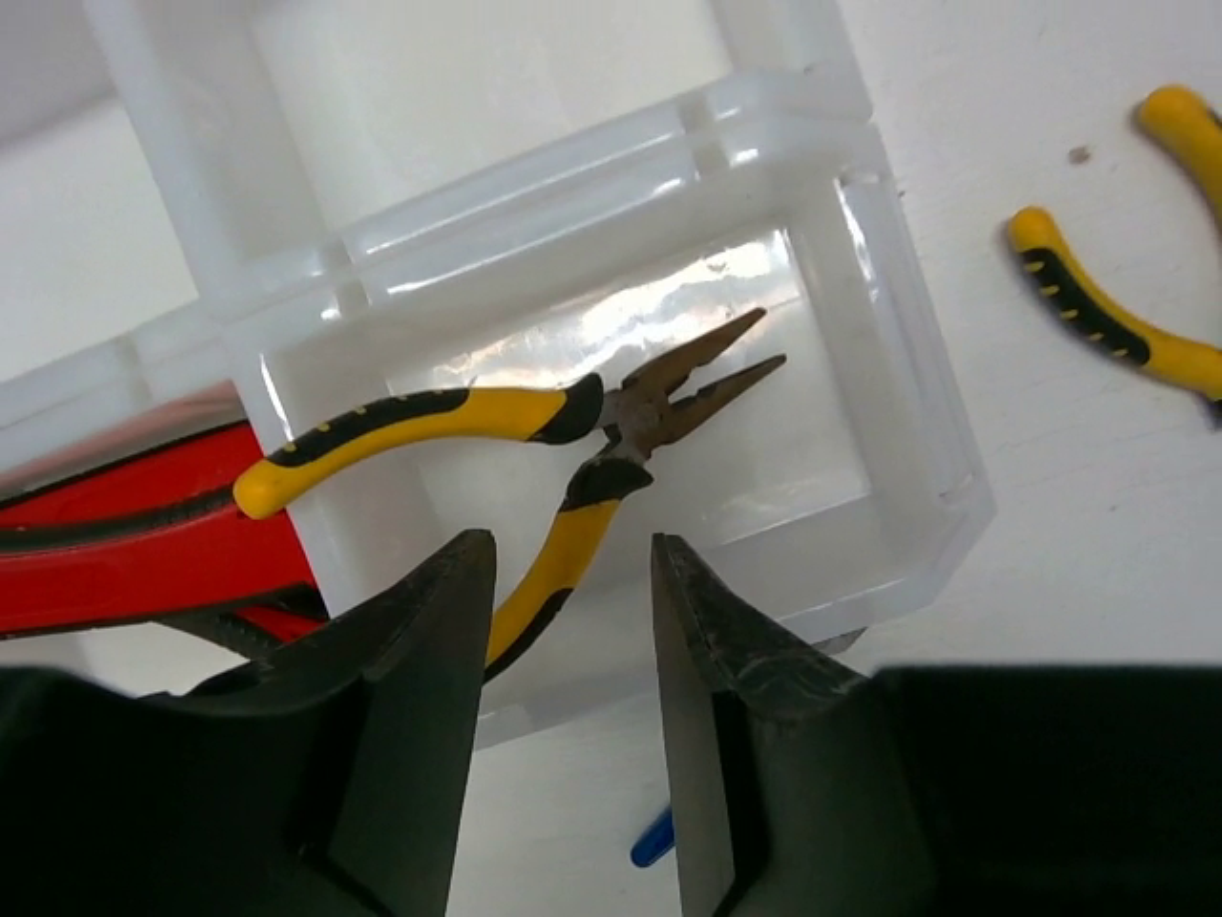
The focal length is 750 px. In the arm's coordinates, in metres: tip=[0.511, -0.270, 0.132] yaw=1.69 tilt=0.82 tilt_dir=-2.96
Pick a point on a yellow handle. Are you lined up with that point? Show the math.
Yellow handle: pixel (527, 415)
Where the gripper would land if it went straight down: (590, 515)
Error right in the picture ≈ -0.016 m
Error up in the picture ≈ 0.026 m
Picture right, in the arm's axes = (cos(yaw), sin(yaw)) = (cos(1.69), sin(1.69)) = (-0.119, 0.993)
Picture up, in the arm's axes = (-sin(yaw), cos(yaw)) = (-0.993, -0.119)
Move = error right * picture right + error up * picture up = -0.016 * (-0.119, 0.993) + 0.026 * (-0.993, -0.119) = (-0.024, -0.019) m
Goal = tip + move = (0.511, -0.270) + (-0.024, -0.019) = (0.487, -0.289) m
Length of the move = sqrt((-0.024)^2 + (-0.019)^2) = 0.031 m
Lined up (within 0.02 m)? 0.031 >= 0.02, so no
